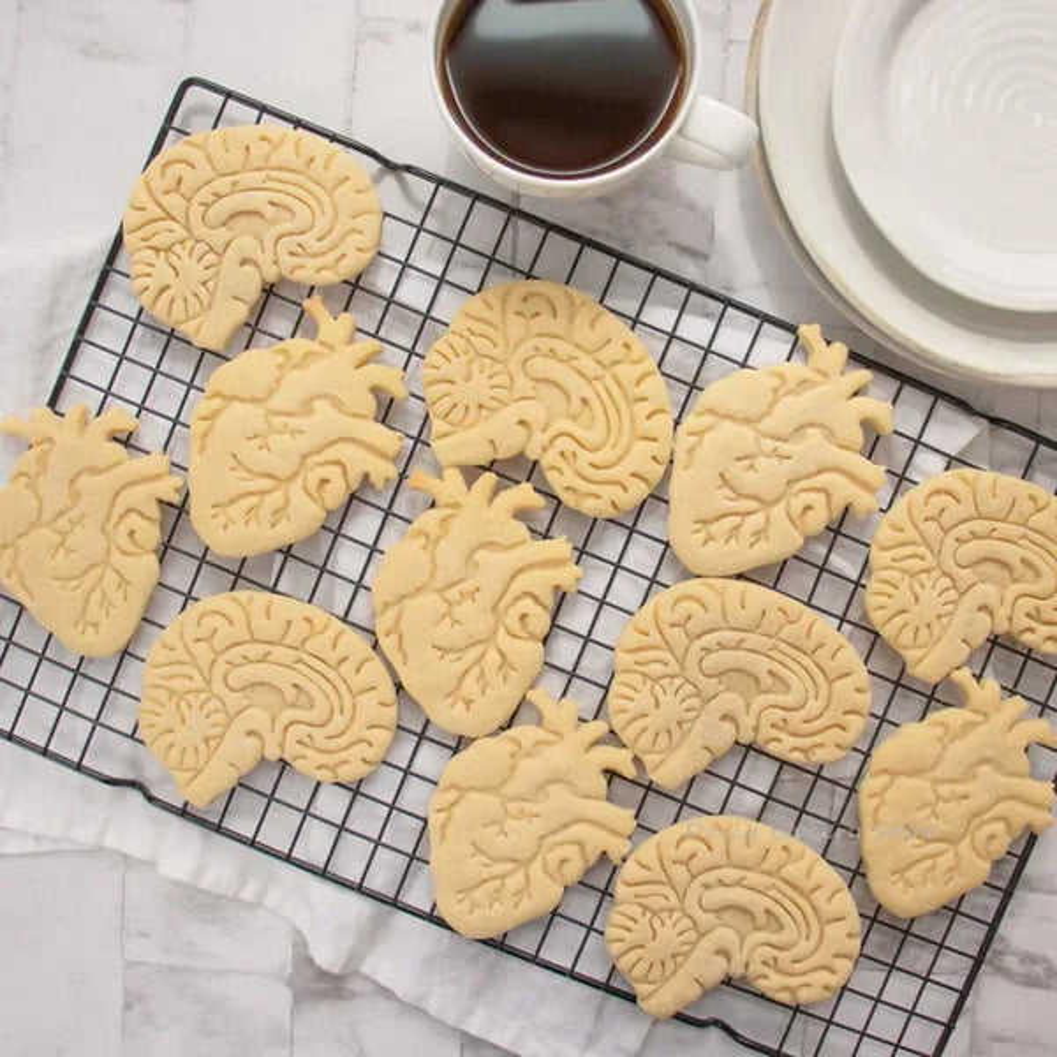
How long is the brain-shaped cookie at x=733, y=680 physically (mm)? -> 82 mm
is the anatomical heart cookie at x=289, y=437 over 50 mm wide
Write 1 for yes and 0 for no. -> 1
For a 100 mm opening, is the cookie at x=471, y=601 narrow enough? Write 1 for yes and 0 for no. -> 1
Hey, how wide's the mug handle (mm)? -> 22 mm
